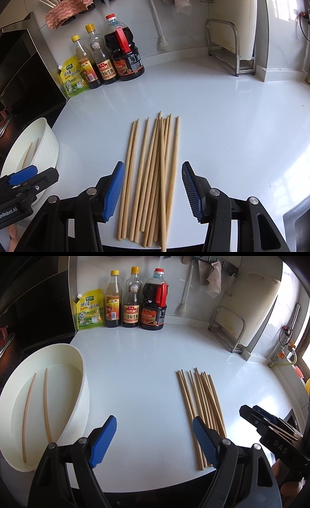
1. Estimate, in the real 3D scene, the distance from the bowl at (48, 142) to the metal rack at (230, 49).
My estimate is 0.564 metres.
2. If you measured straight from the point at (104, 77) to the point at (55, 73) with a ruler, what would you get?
About 0.256 metres apart.
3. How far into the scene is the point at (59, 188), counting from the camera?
0.225 metres from the camera.
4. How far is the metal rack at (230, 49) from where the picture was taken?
Its depth is about 0.328 metres.
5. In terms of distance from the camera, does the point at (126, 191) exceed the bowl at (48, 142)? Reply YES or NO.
NO
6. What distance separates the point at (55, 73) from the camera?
The depth is 0.465 metres.
